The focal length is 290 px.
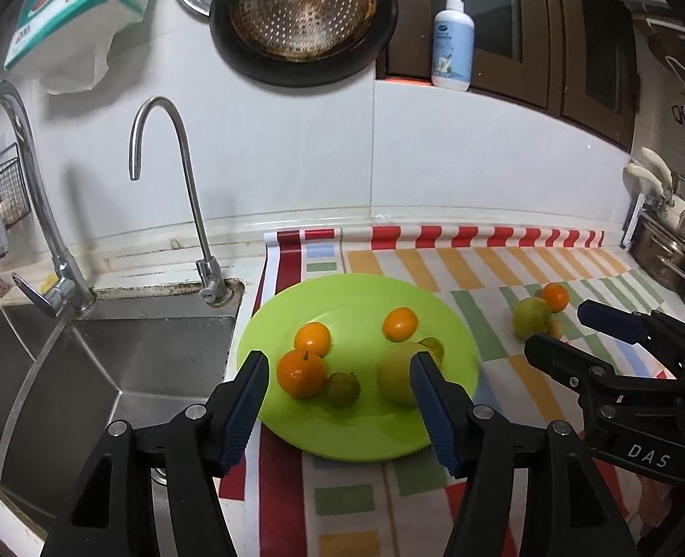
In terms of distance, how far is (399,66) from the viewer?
34.7cm

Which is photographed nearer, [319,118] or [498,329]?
[498,329]

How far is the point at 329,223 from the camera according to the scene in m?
0.410

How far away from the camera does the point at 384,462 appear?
17.6cm

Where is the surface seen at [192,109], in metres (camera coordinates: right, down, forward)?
(-0.198, -0.225, 0.294)

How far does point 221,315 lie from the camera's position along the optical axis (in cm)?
33.7

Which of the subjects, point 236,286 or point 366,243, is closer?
point 236,286

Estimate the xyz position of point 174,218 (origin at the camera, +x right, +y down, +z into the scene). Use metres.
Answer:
(-0.259, -0.093, 0.381)

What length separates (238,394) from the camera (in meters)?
0.084

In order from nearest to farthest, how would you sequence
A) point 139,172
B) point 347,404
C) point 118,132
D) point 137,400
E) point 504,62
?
point 139,172, point 347,404, point 137,400, point 118,132, point 504,62

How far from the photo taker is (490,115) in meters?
0.338

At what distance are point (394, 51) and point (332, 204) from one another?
0.269 m

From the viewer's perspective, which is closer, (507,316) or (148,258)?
(507,316)

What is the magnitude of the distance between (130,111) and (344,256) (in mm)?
393

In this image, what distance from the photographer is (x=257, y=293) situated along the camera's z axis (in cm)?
34.9

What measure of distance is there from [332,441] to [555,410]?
0.211 m

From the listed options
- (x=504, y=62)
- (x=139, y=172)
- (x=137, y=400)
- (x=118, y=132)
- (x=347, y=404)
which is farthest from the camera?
(x=504, y=62)

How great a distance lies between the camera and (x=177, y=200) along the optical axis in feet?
1.201

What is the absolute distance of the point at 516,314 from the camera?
271 mm

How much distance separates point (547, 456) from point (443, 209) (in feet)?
1.372

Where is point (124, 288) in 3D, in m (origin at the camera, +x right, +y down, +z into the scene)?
(-0.347, 0.015, 0.361)

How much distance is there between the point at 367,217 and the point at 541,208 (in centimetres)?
34.2

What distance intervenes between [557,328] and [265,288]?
35.9cm
